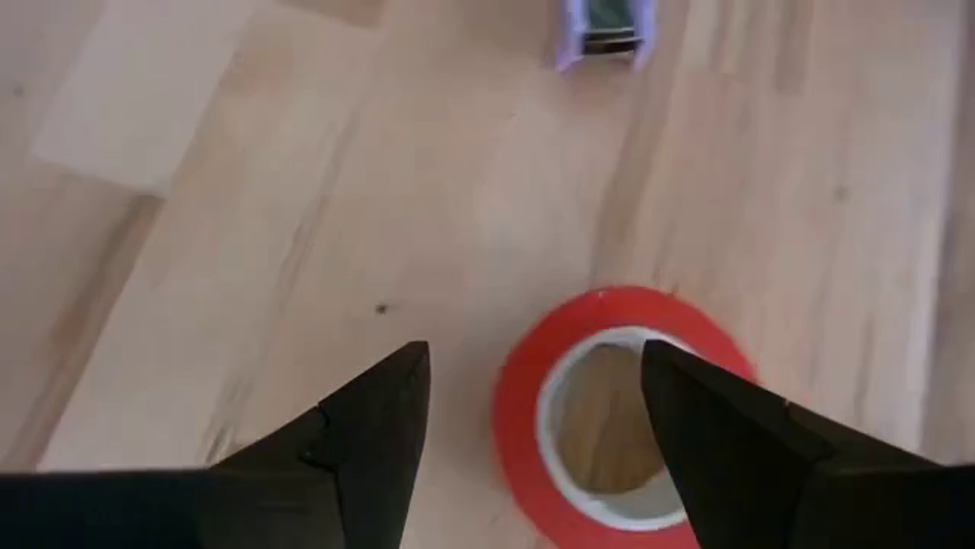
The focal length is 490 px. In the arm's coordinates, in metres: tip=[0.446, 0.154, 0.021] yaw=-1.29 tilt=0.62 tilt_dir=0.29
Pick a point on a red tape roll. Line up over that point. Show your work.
Red tape roll: at (604, 310)
Spot straight below the gripper: (541, 358)
Offset right in the image ≈ 0.015 m
Offset up in the image ≈ 0.011 m
Image right, in the arm's axes = (cos(yaw), sin(yaw)) = (cos(-1.29), sin(-1.29)) = (0.277, -0.961)
Image up, in the arm's axes = (-sin(yaw), cos(yaw)) = (0.961, 0.277)
Move = offset right · image right + offset up · image up = 0.015 · (0.277, -0.961) + 0.011 · (0.961, 0.277) = (0.015, -0.011) m
New position = tip + move = (0.446, 0.154) + (0.015, -0.011) = (0.461, 0.143) m
Distance to move = √(0.015² + (-0.011)²) = 0.019 m
Lined up before moving (within 0.02 m)? 0.019 < 0.02, so yes
